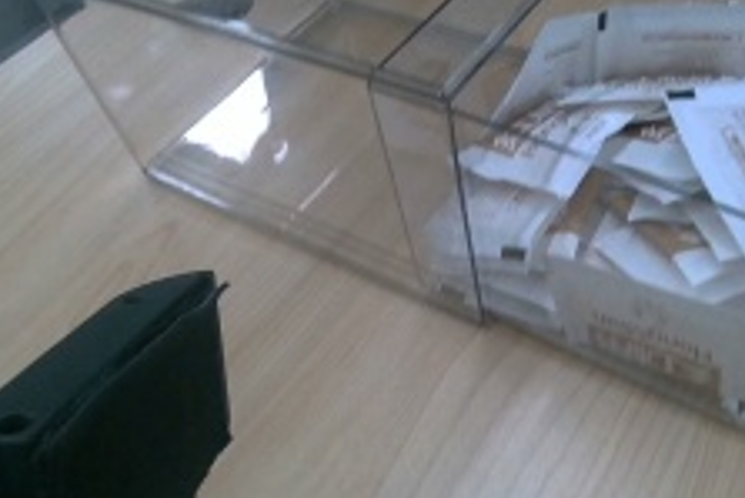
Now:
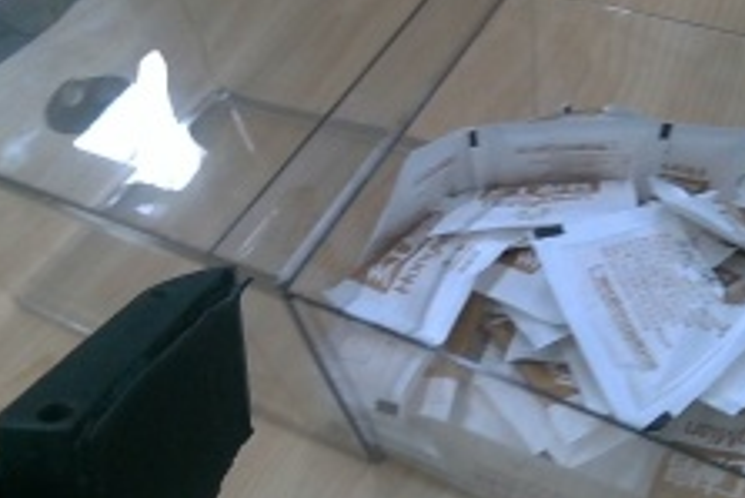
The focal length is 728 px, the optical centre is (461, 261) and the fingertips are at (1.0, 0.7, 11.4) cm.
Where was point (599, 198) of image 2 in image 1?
[723, 83]
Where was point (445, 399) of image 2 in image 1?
[569, 249]
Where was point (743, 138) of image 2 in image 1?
out of view
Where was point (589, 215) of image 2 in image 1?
[718, 86]
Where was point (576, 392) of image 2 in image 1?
[701, 245]
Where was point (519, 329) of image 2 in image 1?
[642, 192]
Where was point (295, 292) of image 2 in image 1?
[456, 104]
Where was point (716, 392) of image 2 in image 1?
out of view
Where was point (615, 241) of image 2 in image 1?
out of view
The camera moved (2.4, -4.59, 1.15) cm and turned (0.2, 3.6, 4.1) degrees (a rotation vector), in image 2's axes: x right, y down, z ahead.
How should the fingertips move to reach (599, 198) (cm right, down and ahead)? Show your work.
Same point in image 1: (723, 83)
Lens distortion: small
Corrected for the turn = (723, 83) rotated by (-0.2, -3.6, -4.1) degrees = (659, 73)
Shift in y = 73 - 198 = -125 px
Pixels from centre = 73 - 261 = -188 px
Depth = (focal length * move down - pixels from centre * move ahead) / shift = (728 * (-4.59) - (-188) * 1.15) / (-125) = (-3341.52 - (-216.2)) / (-125) = -3125.32 / (-125) = 25.0 cm
Right of the camera = (x - centre x) * depth / focal length = (599 - 461) * 25.0 / 728 = 4.7 cm
Down from the camera = (y - centre y) * depth / focal length = (198 - 261) * 25.0 / 728 = -2.2 cm
Offset = (right, down, depth) - fingertips = (4.7, -2.2, 25.0) - (1.0, 0.7, 11.4) = (3.7, -2.9, 13.6) cm
Between the fingers? no
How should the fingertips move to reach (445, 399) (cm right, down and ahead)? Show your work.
Same point in image 1: (569, 249)
Lens distortion: small
Corrected for the turn = (569, 249) rotated by (-0.2, -3.6, -4.1) degrees = (522, 246)
Shift in y = 246 - 399 = -153 px
Pixels from centre = 246 - 261 = -15 px
Depth = (focal length * move down - pixels from centre * move ahead) / shift = (728 * (-4.59) - (-15) * 1.15) / (-153) = (-3341.52 - (-17.25)) / (-153) = -3324.27 / (-153) = 21.7 cm
Right of the camera = (x - centre x) * depth / focal length = (445 - 461) * 21.7 / 728 = -0.5 cm
Down from the camera = (y - centre y) * depth / focal length = (399 - 261) * 21.7 / 728 = 4.1 cm
Offset = (right, down, depth) - fingertips = (-0.5, 4.1, 21.7) - (1.0, 0.7, 11.4) = (-1.5, 3.4, 10.3) cm
Between the fingers? no
